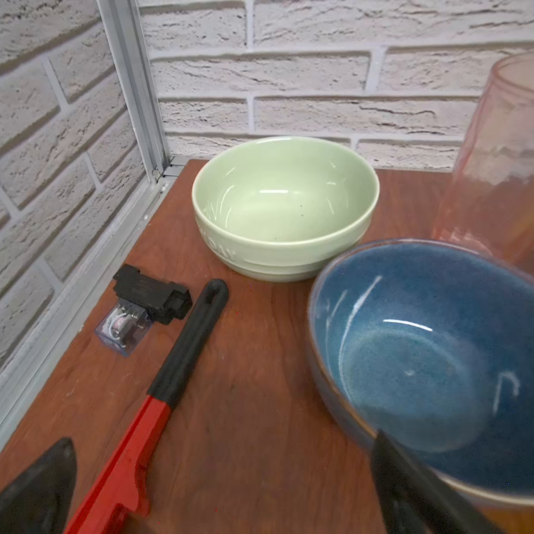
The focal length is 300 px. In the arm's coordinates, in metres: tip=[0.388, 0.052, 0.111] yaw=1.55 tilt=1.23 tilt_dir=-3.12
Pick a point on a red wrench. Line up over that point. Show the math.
Red wrench: at (147, 425)
Where the gripper would land: (243, 512)
Error right in the picture: about -0.059 m
Error up in the picture: about 0.042 m
Picture right, in the arm's axes = (cos(yaw), sin(yaw)) = (cos(1.55), sin(1.55)) = (0.021, 1.000)
Picture up, in the arm's axes = (-sin(yaw), cos(yaw)) = (-1.000, 0.021)
Move = error right * picture right + error up * picture up = -0.059 * (0.021, 1.000) + 0.042 * (-1.000, 0.021) = (-0.043, -0.058) m
New position = tip + move = (0.388, 0.052) + (-0.043, -0.058) = (0.345, -0.006) m
Length of the move = sqrt((-0.043)^2 + (-0.058)^2) = 0.072 m
Lined up already (within 0.02 m)? 0.072 >= 0.02, so no
